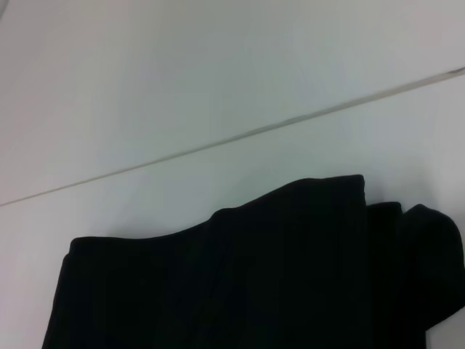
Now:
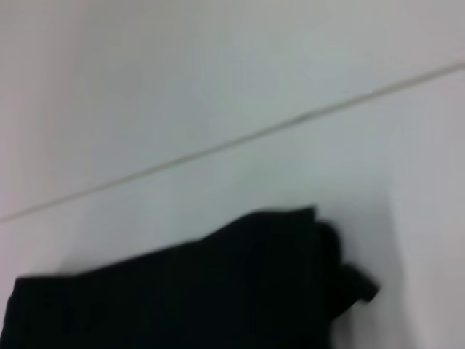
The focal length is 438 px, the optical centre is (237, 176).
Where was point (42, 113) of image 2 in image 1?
[131, 72]
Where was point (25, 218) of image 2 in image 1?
[115, 179]
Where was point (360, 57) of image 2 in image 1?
out of view
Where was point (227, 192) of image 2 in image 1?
[361, 155]
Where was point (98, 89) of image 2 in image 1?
[193, 46]
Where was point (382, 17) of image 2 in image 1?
out of view
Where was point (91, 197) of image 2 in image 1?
[190, 159]
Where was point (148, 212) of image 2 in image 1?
[259, 176]
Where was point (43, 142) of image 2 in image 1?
[133, 102]
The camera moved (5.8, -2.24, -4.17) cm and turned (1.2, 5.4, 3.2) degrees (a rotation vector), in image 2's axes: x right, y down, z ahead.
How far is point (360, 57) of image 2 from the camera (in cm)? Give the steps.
Match in image 1: out of view, so can't triangulate
Depth ≈ 31.9 cm
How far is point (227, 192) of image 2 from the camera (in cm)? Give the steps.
Match in image 1: (361, 155)
Lens distortion: small
With the camera's turn undone = (361, 155) rotated by (-1.2, -5.4, -3.2) degrees = (316, 159)
Shift in x = 316 - 227 = 89 px
Pixels from centre = 316 - 237 = 79 px
Depth = (focal length * move right - pixels from centre * move ahead) / shift = (438 * 5.8 - 79 * (-4.17)) / 89 = (2540.4 - (-329.43)) / 89 = 2869.83 / 89 = 32.2 cm
